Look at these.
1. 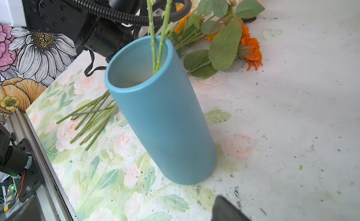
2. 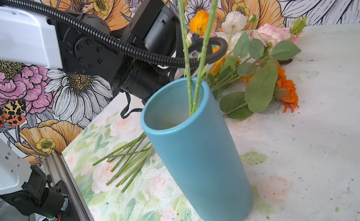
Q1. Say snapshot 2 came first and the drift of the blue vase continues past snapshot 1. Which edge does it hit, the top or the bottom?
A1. the top

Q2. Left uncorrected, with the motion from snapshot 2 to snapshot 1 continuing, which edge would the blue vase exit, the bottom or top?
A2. top

